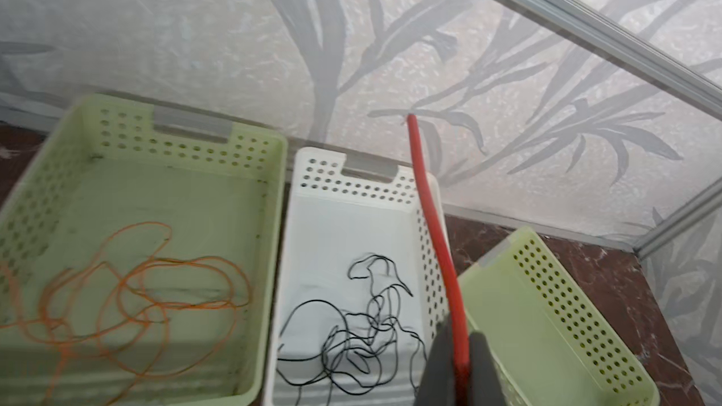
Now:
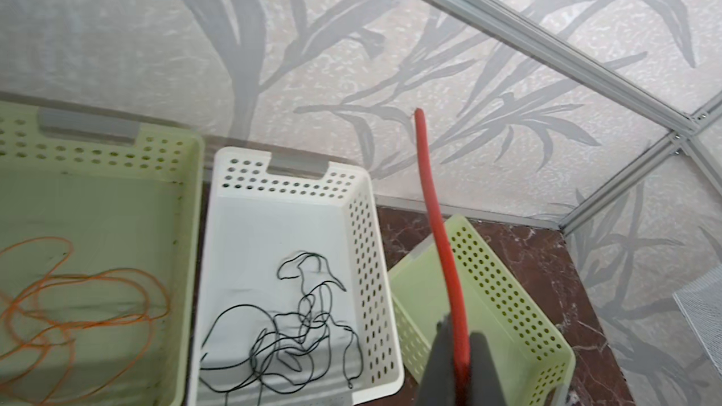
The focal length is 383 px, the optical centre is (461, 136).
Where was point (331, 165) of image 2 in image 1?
[400, 170]
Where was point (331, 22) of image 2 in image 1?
[406, 25]
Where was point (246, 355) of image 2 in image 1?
[318, 351]
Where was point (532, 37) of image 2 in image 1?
[609, 35]
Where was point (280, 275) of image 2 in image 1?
[351, 274]
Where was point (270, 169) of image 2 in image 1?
[344, 171]
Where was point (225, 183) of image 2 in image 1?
[304, 182]
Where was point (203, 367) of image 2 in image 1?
[280, 357]
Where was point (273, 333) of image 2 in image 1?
[344, 331]
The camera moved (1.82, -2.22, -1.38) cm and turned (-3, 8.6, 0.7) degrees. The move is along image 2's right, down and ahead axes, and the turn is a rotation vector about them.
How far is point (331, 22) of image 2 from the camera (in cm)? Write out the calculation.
Match in image 1: (406, 25)
Lens distortion: small, but non-square pixels can throw off triangulation
Estimated depth ~ 46.7 cm
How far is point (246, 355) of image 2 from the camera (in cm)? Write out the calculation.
Match in image 1: (318, 351)
Lens distortion: small, but non-square pixels can throw off triangulation
Estimated depth ~ 43.4 cm
